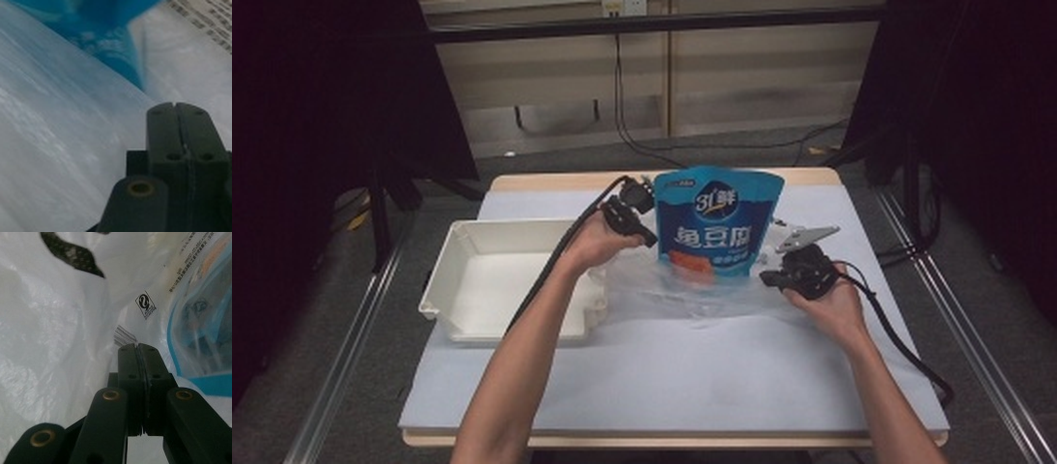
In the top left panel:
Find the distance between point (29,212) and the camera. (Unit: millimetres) approx. 124 mm
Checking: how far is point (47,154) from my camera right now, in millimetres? approx. 141 mm
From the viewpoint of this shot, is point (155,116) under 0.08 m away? no
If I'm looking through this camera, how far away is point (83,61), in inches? approx. 5.7 in
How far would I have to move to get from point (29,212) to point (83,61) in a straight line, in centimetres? approx. 6.2 cm
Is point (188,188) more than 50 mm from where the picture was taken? yes
